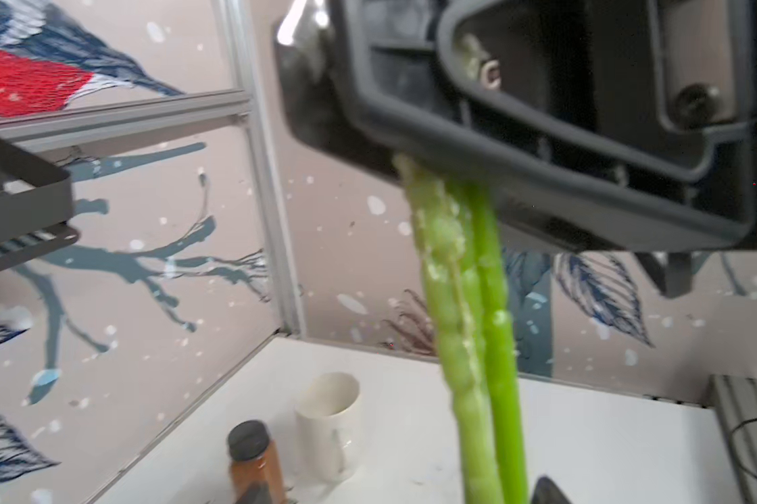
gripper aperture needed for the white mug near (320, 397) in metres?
0.071

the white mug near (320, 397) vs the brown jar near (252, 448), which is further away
white mug

